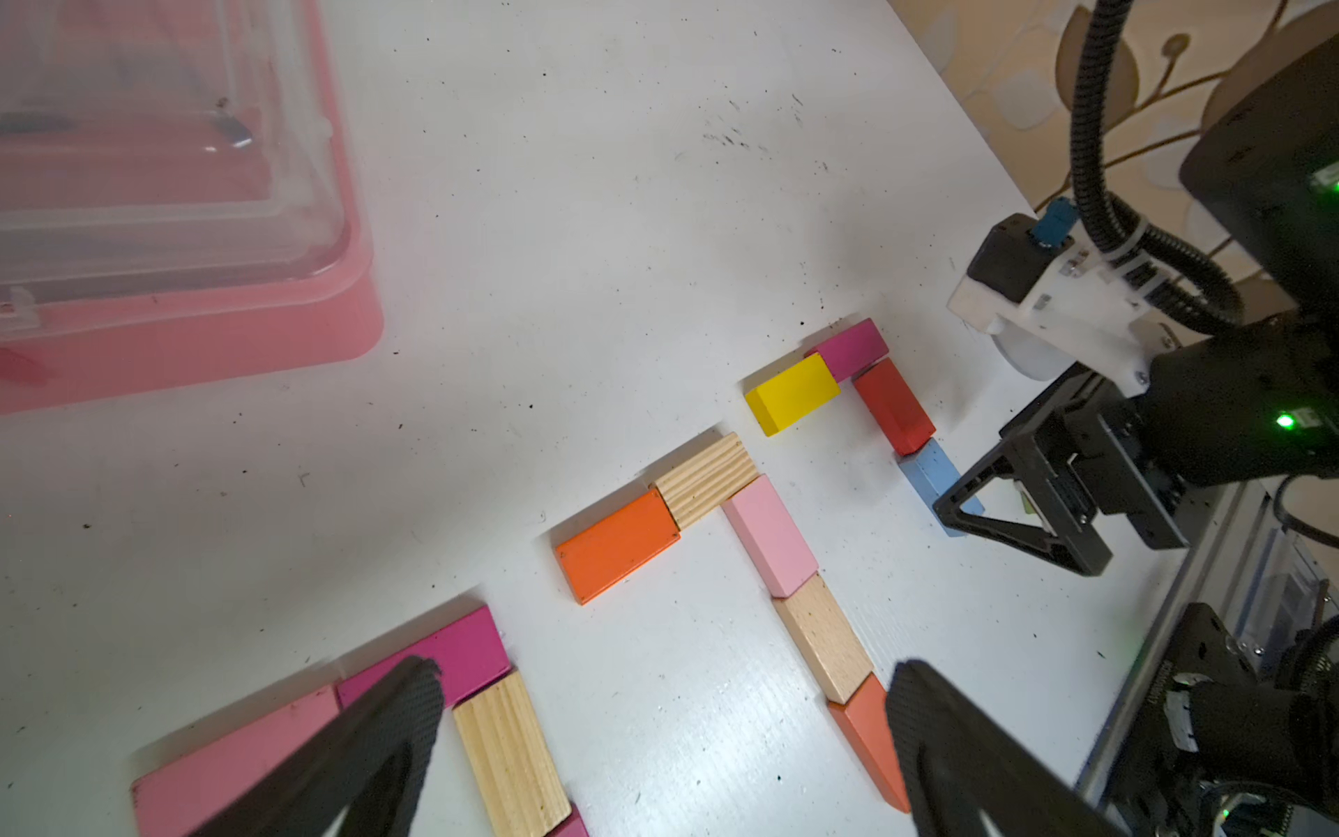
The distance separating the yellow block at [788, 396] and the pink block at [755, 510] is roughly 74 mm.
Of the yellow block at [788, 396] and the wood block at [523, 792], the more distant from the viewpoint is the yellow block.
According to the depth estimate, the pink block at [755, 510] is 266 mm from the camera.
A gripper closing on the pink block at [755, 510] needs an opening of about 31 mm.
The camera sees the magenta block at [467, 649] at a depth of 200 mm.
